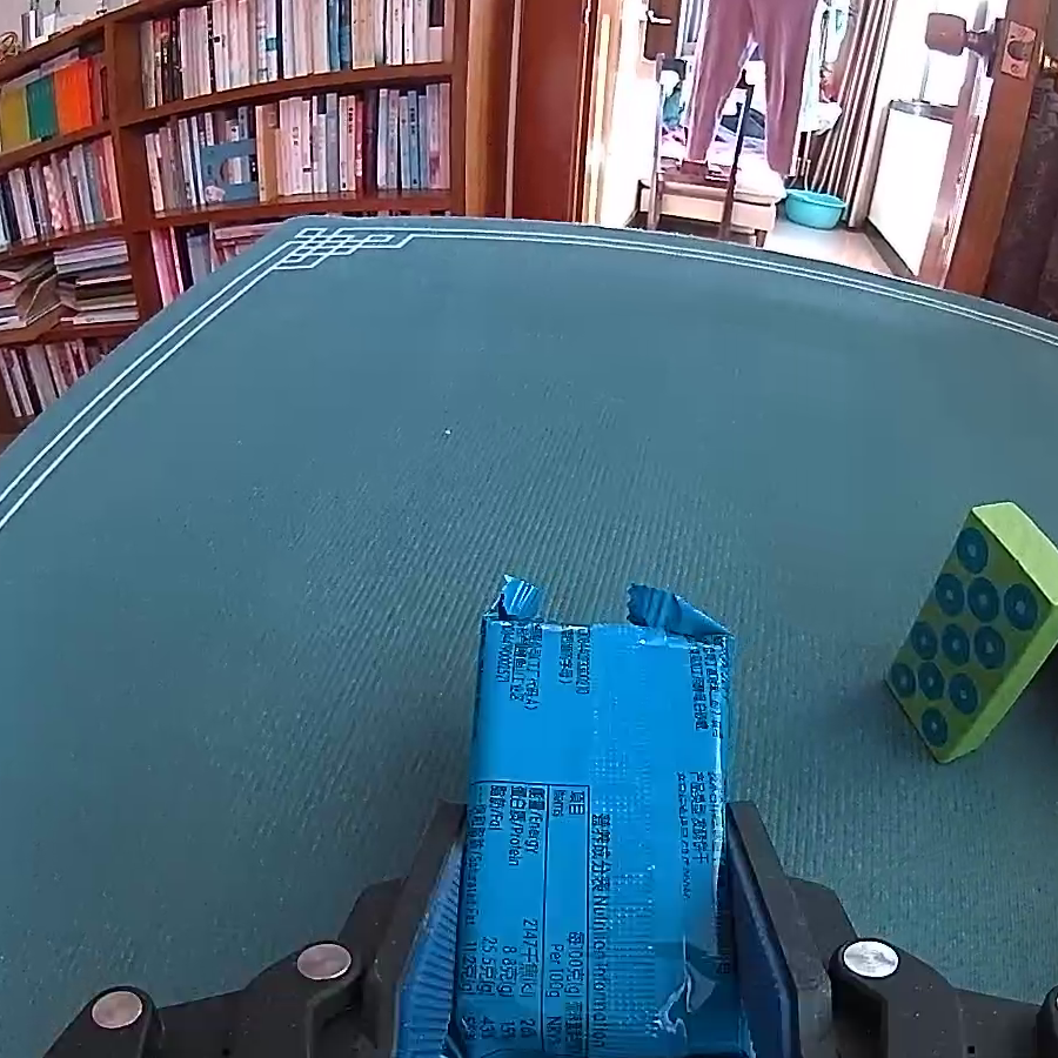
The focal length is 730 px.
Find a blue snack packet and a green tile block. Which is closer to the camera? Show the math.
Blue snack packet: at (595, 956), depth ≈ 9.5 cm
Green tile block: at (1006, 595), depth ≈ 13.2 cm
Depths: 9.5 < 13.2
Closer: blue snack packet
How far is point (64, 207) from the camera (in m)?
1.12
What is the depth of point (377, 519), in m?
0.21
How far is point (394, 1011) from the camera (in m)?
0.07
